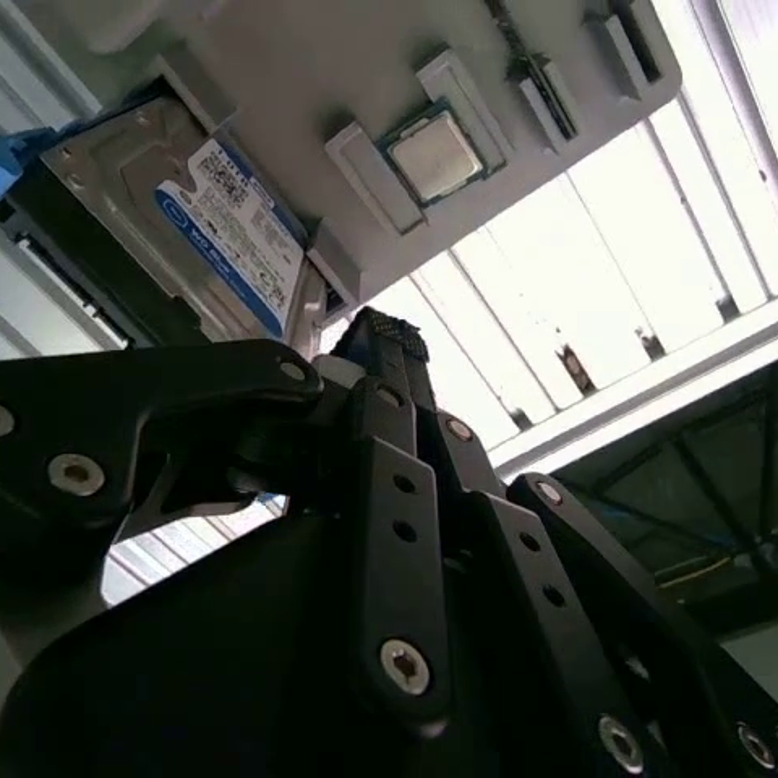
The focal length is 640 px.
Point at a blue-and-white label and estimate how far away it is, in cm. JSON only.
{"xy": [230, 219], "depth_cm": 22.7}
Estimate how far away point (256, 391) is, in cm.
10.8
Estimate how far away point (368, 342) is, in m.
0.155
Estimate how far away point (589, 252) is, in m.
0.316
